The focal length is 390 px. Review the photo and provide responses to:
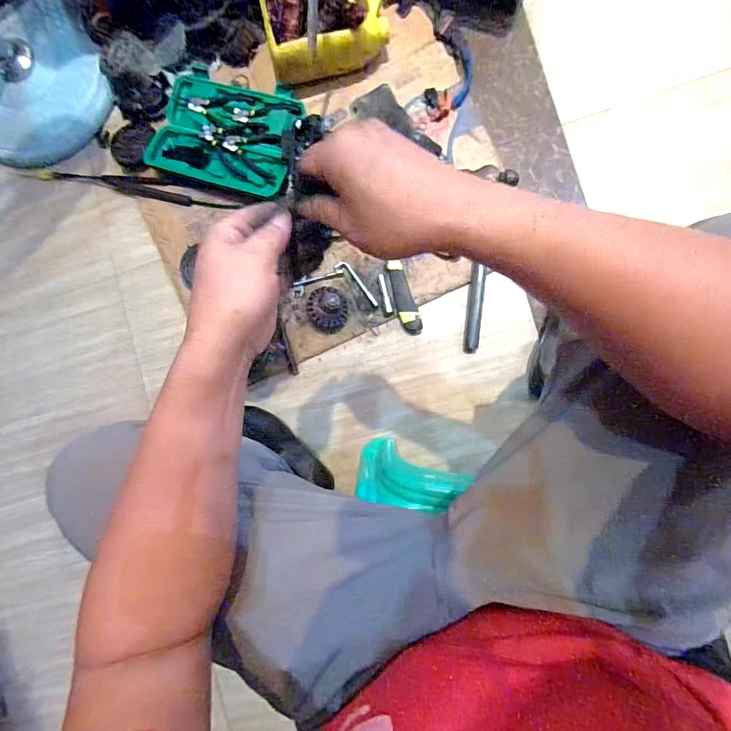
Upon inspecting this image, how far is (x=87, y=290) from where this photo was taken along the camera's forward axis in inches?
33.71

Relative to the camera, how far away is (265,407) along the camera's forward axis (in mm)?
797

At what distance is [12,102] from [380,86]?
0.822 m

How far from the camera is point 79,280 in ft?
2.793

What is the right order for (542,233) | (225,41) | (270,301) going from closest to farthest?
(542,233)
(270,301)
(225,41)

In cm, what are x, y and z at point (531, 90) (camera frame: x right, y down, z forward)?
(32.0, -52.9, 74.9)

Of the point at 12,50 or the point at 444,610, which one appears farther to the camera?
the point at 12,50

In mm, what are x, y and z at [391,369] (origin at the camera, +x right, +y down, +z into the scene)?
(51, 8, 773)

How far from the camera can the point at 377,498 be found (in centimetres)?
58.6

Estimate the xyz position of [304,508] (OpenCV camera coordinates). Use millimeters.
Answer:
(-59, 138, 381)

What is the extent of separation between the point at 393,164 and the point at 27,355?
1037 millimetres

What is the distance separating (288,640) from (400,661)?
0.116 m

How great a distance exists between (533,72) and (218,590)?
0.964m

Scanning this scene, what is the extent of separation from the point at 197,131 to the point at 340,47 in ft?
1.090

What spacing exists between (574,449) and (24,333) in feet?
3.593

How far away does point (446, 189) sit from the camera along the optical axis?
21.4 centimetres

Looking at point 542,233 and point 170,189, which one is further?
point 170,189

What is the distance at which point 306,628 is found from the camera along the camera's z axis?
1.241ft

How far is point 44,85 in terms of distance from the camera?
848 millimetres

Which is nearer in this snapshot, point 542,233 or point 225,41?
point 542,233

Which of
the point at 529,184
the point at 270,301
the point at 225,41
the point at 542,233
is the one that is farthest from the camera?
the point at 225,41

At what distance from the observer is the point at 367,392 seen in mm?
783

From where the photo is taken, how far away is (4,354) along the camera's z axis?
2.918ft
